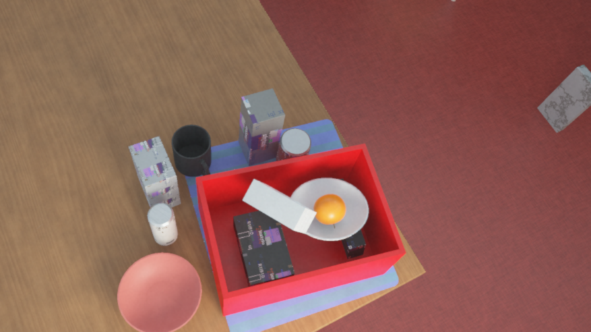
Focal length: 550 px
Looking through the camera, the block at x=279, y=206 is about 109 centimetres away.
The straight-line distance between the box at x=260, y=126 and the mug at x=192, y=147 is 24 centimetres.
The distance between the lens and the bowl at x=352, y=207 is 121 centimetres.
